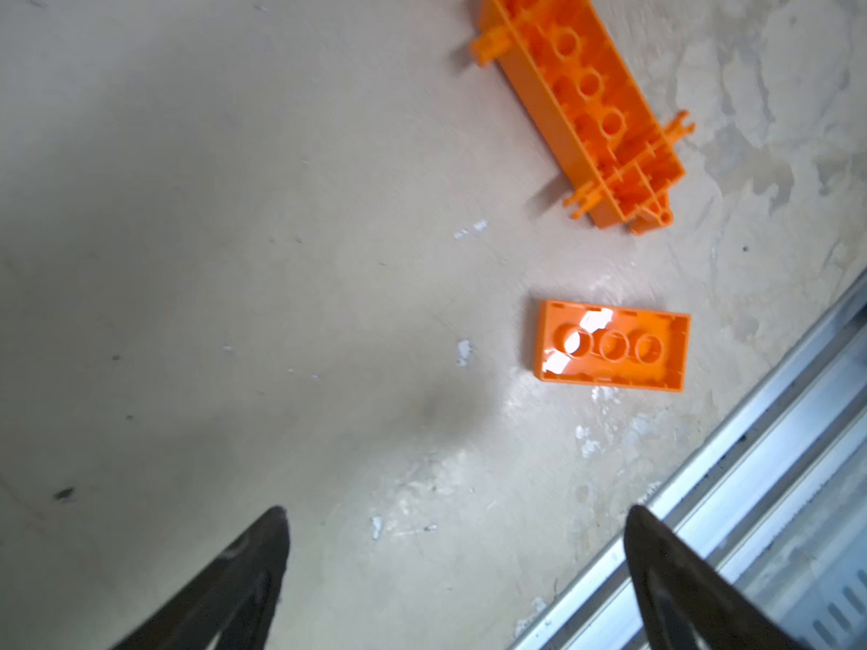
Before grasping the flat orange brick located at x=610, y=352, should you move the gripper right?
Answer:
yes
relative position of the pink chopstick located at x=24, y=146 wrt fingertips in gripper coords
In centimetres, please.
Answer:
not in this picture
